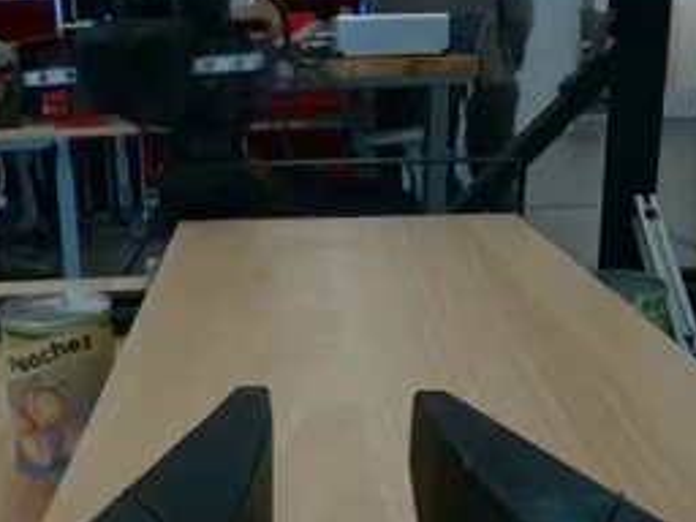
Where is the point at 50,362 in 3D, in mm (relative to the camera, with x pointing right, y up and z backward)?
(-174, -60, -500)

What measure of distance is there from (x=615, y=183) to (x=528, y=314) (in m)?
0.485

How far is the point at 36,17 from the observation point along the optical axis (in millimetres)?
3807

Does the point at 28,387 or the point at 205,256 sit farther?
the point at 28,387

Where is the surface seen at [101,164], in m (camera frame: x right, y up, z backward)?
(-0.995, 0.387, -3.494)

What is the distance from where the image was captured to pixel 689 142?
521.6 cm

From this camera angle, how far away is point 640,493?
0.220m

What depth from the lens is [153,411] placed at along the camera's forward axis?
0.262 meters

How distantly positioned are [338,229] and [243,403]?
15.77 inches

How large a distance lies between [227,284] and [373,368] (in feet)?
0.378

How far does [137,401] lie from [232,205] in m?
0.419

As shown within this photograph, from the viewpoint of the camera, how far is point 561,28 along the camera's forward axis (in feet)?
16.281

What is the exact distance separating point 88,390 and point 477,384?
30.4 cm

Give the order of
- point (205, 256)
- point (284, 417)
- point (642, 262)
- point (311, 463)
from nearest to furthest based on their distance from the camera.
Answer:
point (311, 463), point (284, 417), point (205, 256), point (642, 262)

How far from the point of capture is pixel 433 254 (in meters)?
0.446

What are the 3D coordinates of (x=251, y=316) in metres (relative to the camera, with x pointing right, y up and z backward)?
(-0.039, -0.022, -0.351)

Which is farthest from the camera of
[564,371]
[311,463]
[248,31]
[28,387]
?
[248,31]

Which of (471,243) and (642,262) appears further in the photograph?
(642,262)

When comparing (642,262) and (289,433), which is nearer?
(289,433)

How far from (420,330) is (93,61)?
0.299 metres

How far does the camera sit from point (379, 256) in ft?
1.447

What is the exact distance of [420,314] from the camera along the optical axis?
35.4cm

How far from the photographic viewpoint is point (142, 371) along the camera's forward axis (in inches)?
11.56
